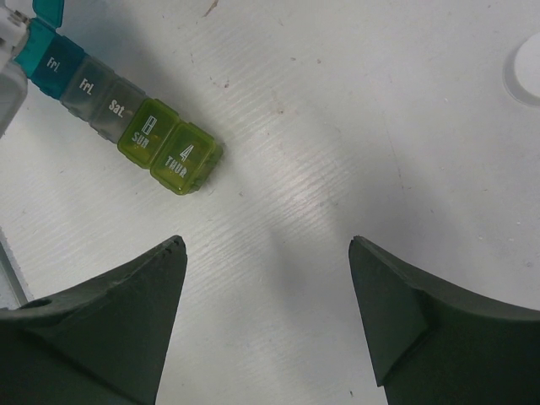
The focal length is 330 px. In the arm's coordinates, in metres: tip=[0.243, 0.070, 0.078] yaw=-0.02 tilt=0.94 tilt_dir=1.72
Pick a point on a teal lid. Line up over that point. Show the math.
Teal lid: pixel (51, 12)
Going straight down, the gripper lands at: (290, 236)
Gap right in the image ≈ -0.160 m
Gap up in the image ≈ 0.150 m
Image right, in the arm's axes = (cos(yaw), sin(yaw)) = (cos(-0.02), sin(-0.02)) = (1.000, -0.020)
Image up, in the arm's axes = (-sin(yaw), cos(yaw)) = (0.020, 1.000)
Move = gap right * image right + gap up * image up = -0.160 * (1.000, -0.020) + 0.150 * (0.020, 1.000) = (-0.157, 0.153) m
New position = tip + move = (0.243, 0.070) + (-0.157, 0.153) = (0.086, 0.223) m
Distance to move = sqrt((-0.157)^2 + 0.153^2) = 0.219 m
Lined up to begin with (within 0.02 m)? 0.219 >= 0.02, so no
